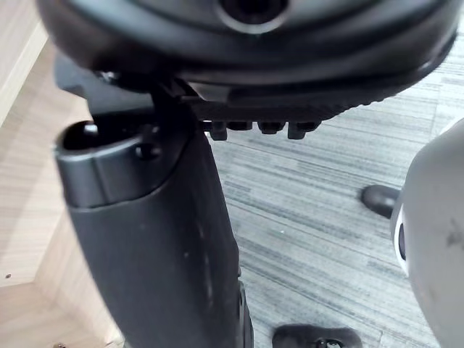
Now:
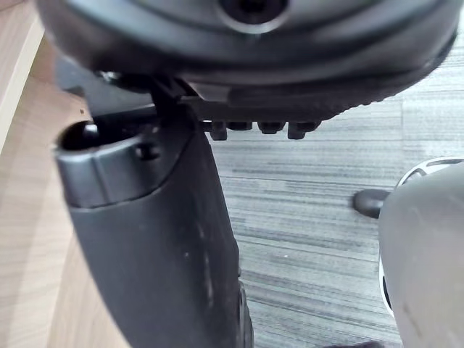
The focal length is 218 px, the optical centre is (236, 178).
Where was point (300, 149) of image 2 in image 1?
[321, 133]
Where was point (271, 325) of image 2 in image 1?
[254, 291]
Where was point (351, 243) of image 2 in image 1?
[350, 233]
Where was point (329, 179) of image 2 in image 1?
[343, 167]
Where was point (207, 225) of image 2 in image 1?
on the gripper
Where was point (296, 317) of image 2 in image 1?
[279, 289]
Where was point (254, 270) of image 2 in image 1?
[249, 238]
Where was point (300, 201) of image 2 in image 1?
[309, 183]
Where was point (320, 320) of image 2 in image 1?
[302, 298]
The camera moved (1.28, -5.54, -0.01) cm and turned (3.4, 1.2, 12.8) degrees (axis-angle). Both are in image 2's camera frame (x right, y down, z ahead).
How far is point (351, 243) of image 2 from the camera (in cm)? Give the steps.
Same point in image 1: (350, 233)
Lens distortion: small
Without the rotation = (350, 233) rotated by (-3.4, -1.2, -12.8) degrees = (356, 220)
Parallax in y = 220 - 243 = -23 px
Pixels from centre = 220 - 178 = 42 px
Depth = (focal length · move down - pixels from centre · move ahead) / parallax = (218 · (-5.54) - 42 · (-0.01)) / (-23) = (-1207.72 - (-0.42)) / (-23) = -1207.3 / (-23) = 52.5 cm
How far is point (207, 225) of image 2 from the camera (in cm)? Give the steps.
Same point in image 1: it moves with the camera, so can't triangulate
Estimated depth ≈ 6.7 cm
